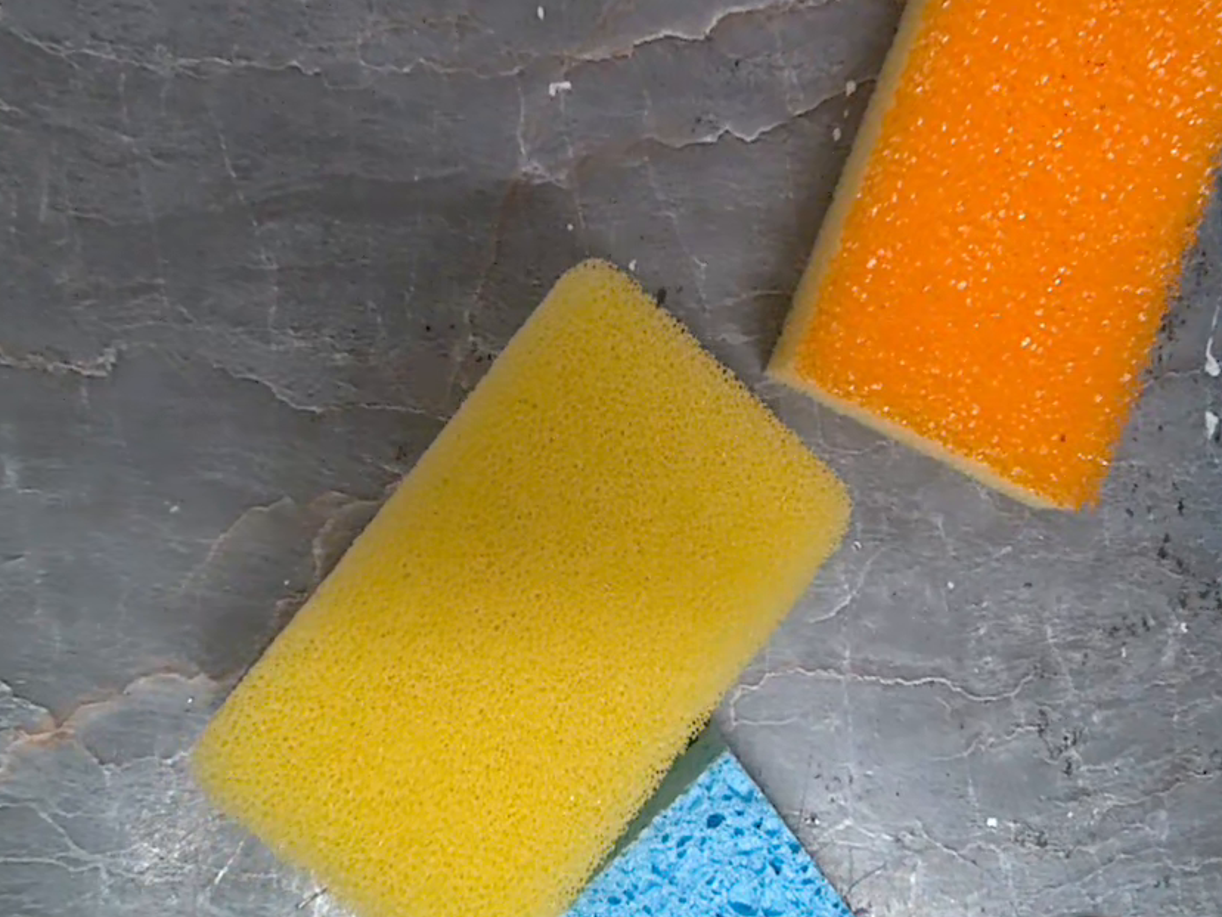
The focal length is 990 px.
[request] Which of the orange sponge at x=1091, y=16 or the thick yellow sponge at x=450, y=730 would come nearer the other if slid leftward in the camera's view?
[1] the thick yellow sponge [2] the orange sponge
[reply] 2
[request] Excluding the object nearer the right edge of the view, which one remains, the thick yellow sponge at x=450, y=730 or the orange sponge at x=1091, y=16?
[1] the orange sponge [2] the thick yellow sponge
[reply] 2
